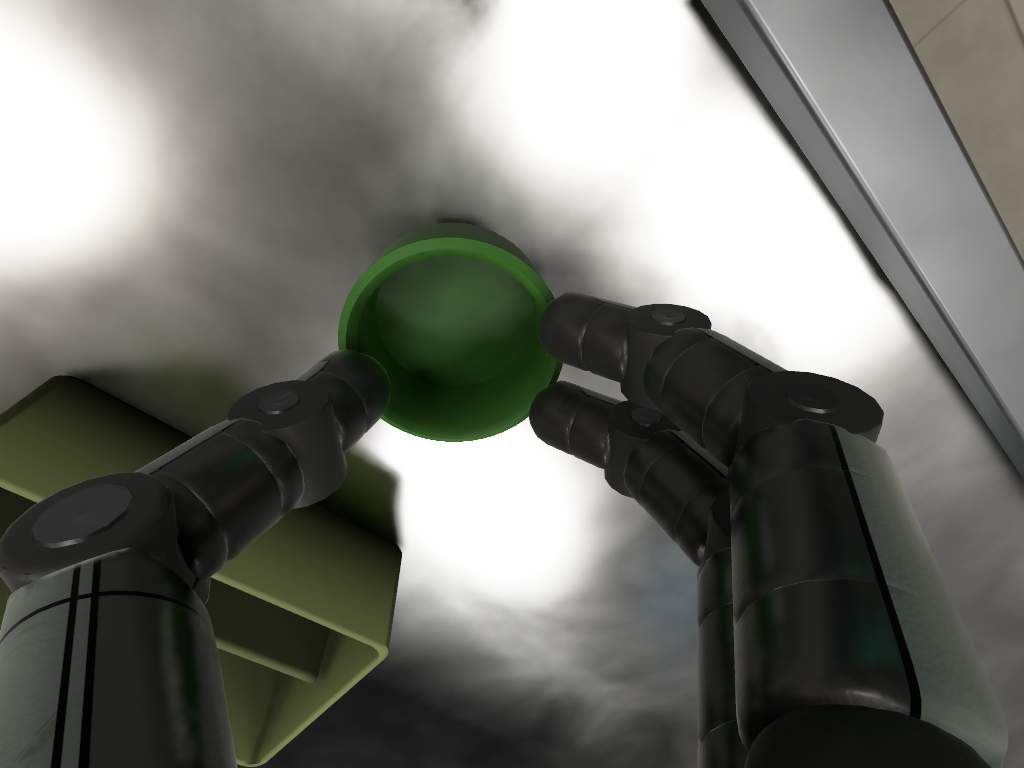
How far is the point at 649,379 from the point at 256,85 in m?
0.12

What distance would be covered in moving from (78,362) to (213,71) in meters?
0.10

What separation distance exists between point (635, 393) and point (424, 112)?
9.1cm

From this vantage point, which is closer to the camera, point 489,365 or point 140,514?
point 140,514

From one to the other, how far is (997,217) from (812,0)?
0.08m

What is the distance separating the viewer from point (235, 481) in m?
0.09

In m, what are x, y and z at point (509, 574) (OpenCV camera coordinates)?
(-0.001, 0.080, 0.226)

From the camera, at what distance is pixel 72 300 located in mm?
156

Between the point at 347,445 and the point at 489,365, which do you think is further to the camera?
the point at 489,365

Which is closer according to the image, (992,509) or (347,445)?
(347,445)

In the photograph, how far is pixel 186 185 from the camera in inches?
5.64

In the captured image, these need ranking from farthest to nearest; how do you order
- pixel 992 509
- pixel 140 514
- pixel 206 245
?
1. pixel 992 509
2. pixel 206 245
3. pixel 140 514

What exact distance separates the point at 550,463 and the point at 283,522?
9.4 centimetres

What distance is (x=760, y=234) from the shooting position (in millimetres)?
160

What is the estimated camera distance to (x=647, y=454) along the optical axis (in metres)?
0.11

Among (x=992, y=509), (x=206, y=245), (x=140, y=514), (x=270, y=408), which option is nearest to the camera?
(x=140, y=514)

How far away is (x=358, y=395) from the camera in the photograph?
0.11 meters

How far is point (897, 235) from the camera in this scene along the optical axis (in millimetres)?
143

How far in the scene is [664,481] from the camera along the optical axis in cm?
10.2

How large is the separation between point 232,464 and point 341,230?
0.280 ft

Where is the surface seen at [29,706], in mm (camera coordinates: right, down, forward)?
(-46, 31, 51)

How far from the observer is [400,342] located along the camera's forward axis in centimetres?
14.9

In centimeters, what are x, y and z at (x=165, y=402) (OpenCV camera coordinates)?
(-11.2, 0.6, 17.5)
